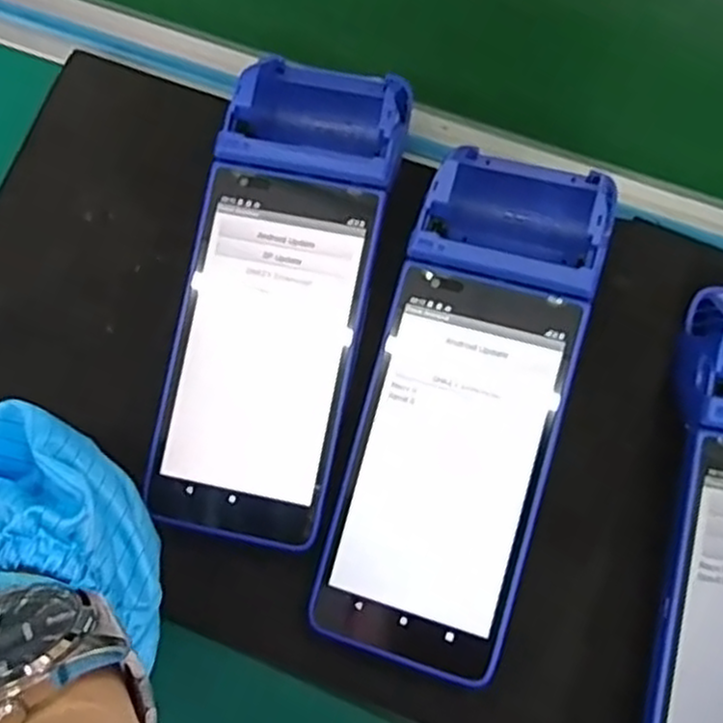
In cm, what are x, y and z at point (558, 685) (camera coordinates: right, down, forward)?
(8.2, 13.5, 31.7)

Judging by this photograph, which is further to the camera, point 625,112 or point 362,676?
point 625,112

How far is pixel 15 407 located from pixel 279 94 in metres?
0.22

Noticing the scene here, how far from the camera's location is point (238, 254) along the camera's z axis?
34.1 cm

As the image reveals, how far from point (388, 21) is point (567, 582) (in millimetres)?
805

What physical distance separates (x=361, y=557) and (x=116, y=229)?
8.15 inches

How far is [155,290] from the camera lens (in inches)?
15.11

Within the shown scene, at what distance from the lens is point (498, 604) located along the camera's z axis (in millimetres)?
308

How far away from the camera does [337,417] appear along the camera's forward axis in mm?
330

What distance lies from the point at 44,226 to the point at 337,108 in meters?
0.16

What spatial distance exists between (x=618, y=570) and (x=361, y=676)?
12.1 cm

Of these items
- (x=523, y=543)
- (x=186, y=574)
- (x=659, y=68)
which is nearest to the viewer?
(x=523, y=543)

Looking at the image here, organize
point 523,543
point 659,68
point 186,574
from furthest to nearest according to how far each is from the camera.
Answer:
point 659,68
point 186,574
point 523,543

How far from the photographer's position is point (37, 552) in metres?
0.20

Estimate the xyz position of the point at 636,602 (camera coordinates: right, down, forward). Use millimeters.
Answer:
(116, 102, 323)

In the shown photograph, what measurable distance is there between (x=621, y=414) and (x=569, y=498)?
0.148 ft

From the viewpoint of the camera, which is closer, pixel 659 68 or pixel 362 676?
pixel 362 676

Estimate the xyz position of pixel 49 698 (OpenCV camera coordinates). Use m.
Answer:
(-0.060, 0.064, 0.145)

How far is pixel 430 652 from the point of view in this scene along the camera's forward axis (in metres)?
0.31

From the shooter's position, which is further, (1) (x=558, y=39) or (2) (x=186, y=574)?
(1) (x=558, y=39)

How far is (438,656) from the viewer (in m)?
0.31

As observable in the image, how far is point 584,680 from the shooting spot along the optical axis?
0.32m

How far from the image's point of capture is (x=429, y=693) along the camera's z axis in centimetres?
33.1
